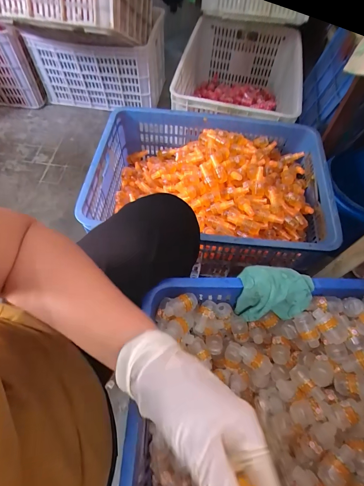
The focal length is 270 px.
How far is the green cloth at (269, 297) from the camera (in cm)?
47.4
